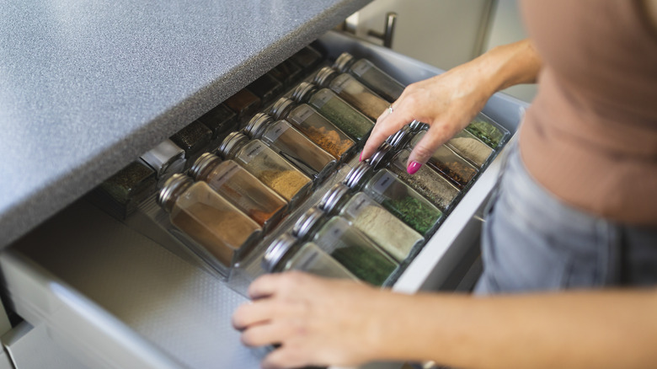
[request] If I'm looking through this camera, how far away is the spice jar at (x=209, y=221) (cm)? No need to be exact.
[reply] about 73 cm
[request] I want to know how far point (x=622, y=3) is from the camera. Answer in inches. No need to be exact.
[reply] about 20 in
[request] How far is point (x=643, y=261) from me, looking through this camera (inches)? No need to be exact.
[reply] about 22 in
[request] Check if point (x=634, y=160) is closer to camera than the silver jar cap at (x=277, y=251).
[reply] yes
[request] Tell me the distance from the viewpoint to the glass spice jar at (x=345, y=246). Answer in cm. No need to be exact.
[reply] about 73 cm
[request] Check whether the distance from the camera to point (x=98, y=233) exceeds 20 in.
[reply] yes
